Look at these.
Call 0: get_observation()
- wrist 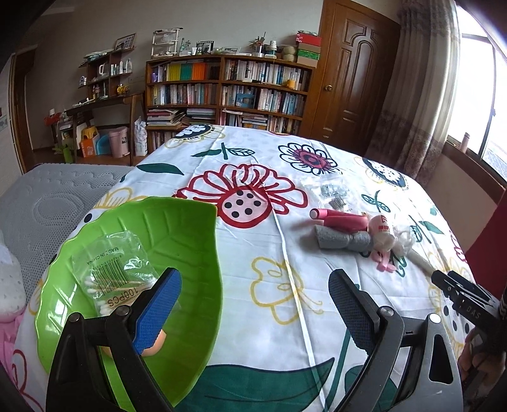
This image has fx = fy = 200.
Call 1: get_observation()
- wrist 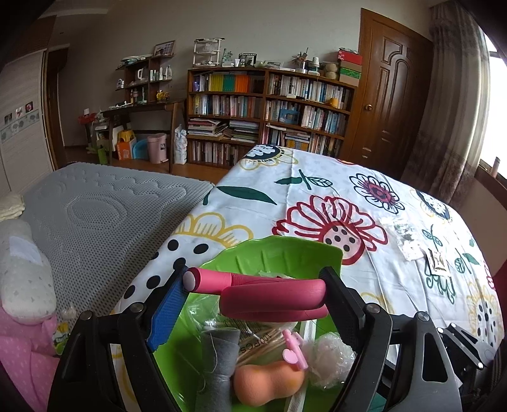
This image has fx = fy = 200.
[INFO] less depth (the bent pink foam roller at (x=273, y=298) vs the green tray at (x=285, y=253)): The bent pink foam roller.
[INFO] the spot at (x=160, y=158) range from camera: 2.03 m.
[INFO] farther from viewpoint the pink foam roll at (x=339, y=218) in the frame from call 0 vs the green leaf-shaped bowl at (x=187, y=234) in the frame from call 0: The pink foam roll.
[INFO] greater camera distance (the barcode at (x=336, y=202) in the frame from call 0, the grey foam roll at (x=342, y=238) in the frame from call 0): The barcode.
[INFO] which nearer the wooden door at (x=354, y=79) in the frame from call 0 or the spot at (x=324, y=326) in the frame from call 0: The spot at (x=324, y=326) in the frame from call 0.
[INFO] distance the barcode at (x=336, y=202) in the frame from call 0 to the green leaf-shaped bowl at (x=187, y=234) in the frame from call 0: 0.24 m.
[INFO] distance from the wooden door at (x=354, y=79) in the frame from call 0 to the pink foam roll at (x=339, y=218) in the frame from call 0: 2.03 m.
